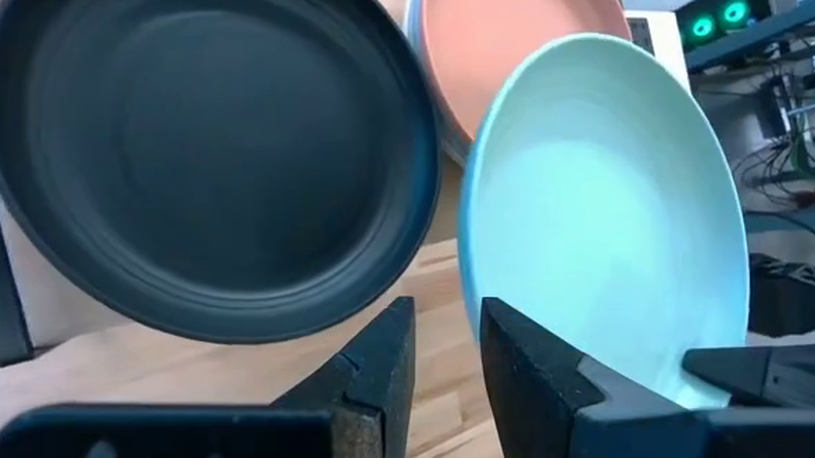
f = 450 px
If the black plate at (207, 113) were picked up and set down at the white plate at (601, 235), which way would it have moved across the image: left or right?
right
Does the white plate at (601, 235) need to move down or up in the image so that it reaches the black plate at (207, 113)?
up
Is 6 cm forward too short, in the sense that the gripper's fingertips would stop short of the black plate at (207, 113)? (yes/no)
yes
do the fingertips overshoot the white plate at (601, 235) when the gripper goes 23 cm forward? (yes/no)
yes
